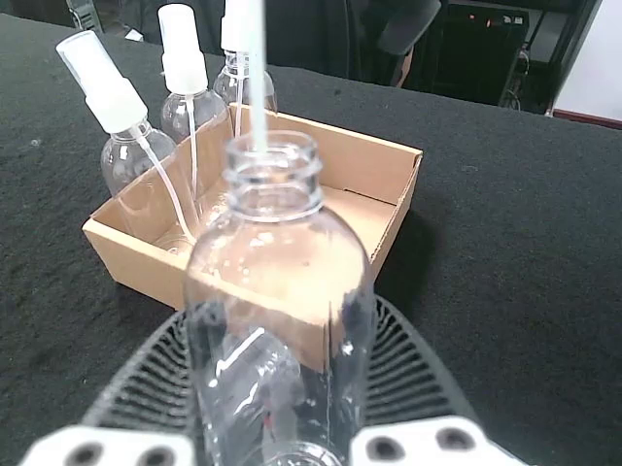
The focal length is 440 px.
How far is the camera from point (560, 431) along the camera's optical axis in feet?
0.82

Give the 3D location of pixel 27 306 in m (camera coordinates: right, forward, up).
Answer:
(-0.193, 0.309, -0.054)

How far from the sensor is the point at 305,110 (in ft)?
1.57

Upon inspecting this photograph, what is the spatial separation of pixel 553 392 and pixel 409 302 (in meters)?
0.10

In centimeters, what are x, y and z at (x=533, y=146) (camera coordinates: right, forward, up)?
(21.3, 41.4, 7.8)

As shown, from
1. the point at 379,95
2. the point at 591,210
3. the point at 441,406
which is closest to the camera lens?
the point at 441,406

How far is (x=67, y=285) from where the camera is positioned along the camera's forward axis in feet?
1.05

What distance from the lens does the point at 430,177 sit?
0.40m

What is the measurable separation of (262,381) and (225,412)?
1.1 centimetres

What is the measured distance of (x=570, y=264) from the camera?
0.33 meters

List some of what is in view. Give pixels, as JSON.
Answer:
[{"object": "open bottle", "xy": [276, 243]}, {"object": "thin tube", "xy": [254, 87]}, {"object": "cardboard box", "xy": [389, 165]}]

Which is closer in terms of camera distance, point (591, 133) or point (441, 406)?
point (441, 406)

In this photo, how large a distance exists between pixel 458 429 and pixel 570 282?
0.944 feet

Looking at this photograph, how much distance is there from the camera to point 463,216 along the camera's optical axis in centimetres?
36.1

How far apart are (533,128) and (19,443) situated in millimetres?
477

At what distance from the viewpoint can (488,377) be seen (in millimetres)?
271

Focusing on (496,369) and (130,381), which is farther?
(496,369)

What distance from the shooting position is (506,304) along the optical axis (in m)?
0.30
